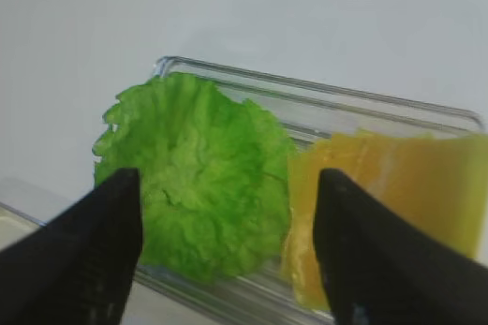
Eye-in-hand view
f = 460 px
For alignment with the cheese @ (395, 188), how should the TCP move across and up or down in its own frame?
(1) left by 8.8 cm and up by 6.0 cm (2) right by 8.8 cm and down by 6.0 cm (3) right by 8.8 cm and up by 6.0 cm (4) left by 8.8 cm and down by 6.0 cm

2

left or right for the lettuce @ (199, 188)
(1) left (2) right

1

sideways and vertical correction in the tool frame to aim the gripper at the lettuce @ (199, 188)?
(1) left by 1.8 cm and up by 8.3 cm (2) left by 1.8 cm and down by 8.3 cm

2

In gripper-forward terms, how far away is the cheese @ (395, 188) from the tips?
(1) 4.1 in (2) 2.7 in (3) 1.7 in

1

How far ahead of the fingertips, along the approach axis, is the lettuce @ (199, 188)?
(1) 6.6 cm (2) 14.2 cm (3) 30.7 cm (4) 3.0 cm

2

